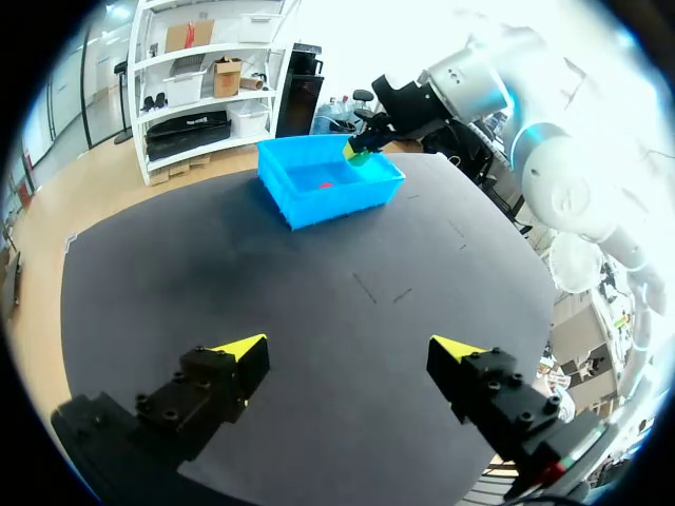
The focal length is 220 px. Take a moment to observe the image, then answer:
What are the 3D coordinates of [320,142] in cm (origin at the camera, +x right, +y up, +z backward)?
(-5.5, 23.0, -39.9)

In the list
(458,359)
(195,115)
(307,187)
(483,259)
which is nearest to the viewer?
(458,359)

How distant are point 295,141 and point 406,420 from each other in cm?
46.9

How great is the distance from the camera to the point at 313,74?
1444mm

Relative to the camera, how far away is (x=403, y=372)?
244 mm

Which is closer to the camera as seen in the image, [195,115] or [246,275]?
[246,275]

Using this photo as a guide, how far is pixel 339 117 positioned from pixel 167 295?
223.3 centimetres

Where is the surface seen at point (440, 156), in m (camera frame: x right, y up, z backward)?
(0.369, 0.404, -0.764)

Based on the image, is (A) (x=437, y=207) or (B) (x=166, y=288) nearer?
(B) (x=166, y=288)

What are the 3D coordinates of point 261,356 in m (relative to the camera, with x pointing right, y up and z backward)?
(-0.044, -0.050, -0.098)

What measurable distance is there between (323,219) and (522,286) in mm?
511

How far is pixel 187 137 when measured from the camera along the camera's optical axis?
1131 mm

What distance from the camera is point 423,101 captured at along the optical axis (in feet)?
0.726

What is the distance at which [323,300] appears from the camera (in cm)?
27.3

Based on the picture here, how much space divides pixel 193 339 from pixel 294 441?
155 millimetres

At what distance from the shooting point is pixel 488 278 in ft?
1.321

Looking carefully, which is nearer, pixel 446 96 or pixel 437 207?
pixel 446 96

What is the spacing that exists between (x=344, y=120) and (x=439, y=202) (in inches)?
74.94

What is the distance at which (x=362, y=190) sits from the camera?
342 millimetres

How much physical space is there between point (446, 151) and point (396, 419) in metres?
1.967

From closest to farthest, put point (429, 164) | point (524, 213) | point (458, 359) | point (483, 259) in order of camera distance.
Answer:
point (458, 359) → point (483, 259) → point (429, 164) → point (524, 213)

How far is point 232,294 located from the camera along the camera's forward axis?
0.241 m

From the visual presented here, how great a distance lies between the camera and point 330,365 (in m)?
0.228
